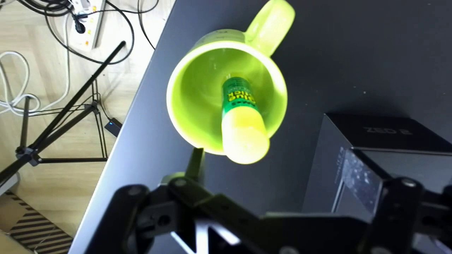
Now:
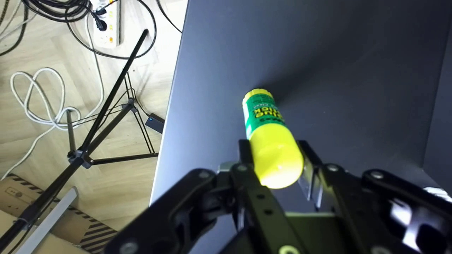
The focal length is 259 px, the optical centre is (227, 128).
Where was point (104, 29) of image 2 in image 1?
[82, 32]
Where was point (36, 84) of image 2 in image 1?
[0, 65]
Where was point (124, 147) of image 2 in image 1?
[78, 144]
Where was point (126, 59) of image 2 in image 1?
[99, 63]
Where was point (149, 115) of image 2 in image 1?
[110, 119]
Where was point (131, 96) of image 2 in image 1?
[96, 98]
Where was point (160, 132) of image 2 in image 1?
[116, 137]
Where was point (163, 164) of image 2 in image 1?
[95, 200]
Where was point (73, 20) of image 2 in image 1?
[52, 15]
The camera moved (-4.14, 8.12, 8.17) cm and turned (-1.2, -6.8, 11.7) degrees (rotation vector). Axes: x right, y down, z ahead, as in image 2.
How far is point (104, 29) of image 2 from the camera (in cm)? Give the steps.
In image 1: (82, 32)
Lens distortion: small
Without the rotation = (82, 32) rotated by (1.2, 6.8, -11.7) degrees = (103, 59)
Parallax in y = 59 - 29 = 30 px
Pixels from centre = 59 - 128 = -69 px
Depth = (focal length * move down - pixels from centre * move ahead) / parallax = (259 * 8.12 - (-69) * 8.17) / 30 = (2103.08 - (-563.73)) / 30 = 2666.81 / 30 = 88.9 cm
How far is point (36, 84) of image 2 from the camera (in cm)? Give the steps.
In image 1: (0, 65)
Lens distortion: small
Without the rotation = (0, 65) rotated by (1.2, 6.8, -11.7) degrees = (41, 106)
Parallax in y = 106 - 84 = 22 px
Pixels from centre = 106 - 128 = -22 px
Depth = (focal length * move down - pixels from centre * move ahead) / parallax = (259 * 8.12 - (-22) * 8.17) / 22 = (2103.08 - (-179.74)) / 22 = 2282.82 / 22 = 103.8 cm
